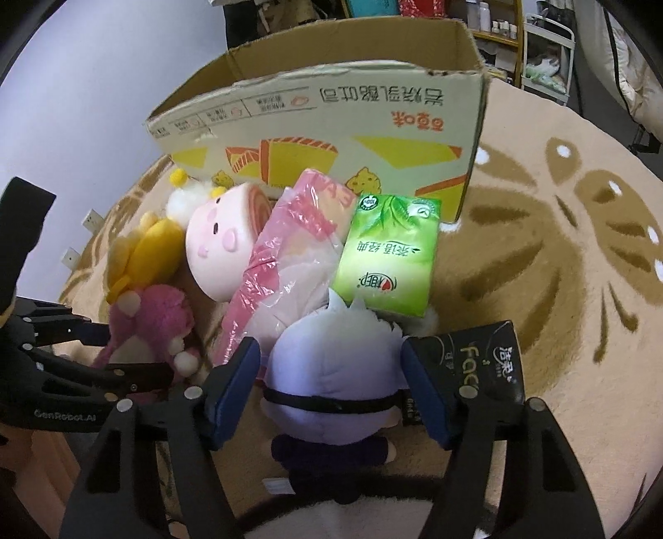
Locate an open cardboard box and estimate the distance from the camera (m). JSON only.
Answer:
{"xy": [332, 100], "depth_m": 0.101}

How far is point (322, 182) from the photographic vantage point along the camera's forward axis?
155 mm

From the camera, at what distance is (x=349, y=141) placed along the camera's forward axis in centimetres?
12.5

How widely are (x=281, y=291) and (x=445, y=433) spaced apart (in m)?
0.104

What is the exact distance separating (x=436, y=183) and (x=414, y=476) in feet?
0.547

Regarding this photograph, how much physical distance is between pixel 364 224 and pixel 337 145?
49 millimetres

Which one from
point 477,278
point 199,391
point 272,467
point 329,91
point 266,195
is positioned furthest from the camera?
point 266,195

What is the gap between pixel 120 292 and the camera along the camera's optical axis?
12.7cm

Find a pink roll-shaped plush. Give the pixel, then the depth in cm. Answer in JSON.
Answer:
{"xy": [220, 241], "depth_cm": 14.3}

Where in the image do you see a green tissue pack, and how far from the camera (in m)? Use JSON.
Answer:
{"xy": [390, 257], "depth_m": 0.132}

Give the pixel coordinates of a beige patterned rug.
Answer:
[560,257]

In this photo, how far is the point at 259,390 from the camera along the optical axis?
0.143m

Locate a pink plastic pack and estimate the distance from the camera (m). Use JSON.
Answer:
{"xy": [286, 265], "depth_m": 0.138}

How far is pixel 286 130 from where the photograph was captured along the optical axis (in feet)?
0.419

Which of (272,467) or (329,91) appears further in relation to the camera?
(272,467)

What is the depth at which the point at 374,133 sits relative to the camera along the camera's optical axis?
115 millimetres

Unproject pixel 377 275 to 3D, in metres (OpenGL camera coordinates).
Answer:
(0.024, 0.000, -0.131)

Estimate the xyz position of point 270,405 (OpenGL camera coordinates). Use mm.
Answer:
(-28, -60, -105)

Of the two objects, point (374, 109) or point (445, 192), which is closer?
point (374, 109)

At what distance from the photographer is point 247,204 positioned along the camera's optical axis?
0.495 ft

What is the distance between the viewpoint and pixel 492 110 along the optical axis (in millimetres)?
215

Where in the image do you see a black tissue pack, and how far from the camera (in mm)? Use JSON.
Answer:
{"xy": [477, 365], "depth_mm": 104}

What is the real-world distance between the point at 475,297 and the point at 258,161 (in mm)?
169
